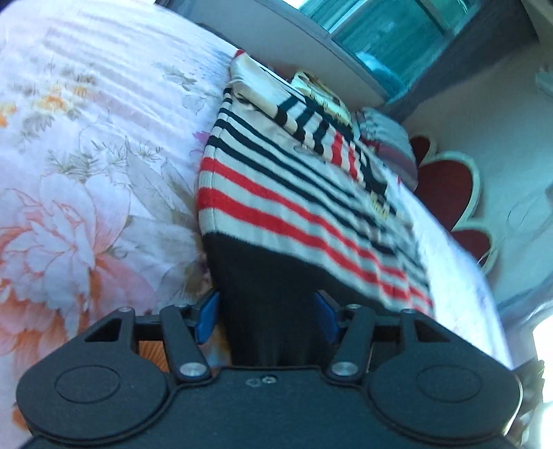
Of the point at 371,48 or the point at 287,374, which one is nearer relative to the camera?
the point at 287,374

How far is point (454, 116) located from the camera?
1.683 m

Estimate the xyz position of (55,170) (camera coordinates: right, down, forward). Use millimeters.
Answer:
(-128, -39, 109)

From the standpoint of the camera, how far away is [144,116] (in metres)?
0.183

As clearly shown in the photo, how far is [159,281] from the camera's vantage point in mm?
129

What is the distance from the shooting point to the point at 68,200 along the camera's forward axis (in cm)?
10.9

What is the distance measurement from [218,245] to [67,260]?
9.0 centimetres

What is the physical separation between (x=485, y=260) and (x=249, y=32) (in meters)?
2.145

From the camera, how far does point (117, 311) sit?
8.7cm

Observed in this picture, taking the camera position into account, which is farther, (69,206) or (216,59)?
(216,59)

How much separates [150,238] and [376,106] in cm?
223.0

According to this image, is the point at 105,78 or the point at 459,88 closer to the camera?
the point at 105,78

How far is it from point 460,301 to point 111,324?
591 mm

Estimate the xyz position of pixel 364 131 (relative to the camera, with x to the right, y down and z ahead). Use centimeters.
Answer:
(63.2, -71.2, 157.1)

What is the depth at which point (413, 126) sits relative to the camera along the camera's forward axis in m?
1.903

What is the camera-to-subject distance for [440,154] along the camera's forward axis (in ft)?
5.467

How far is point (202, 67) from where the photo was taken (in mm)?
297
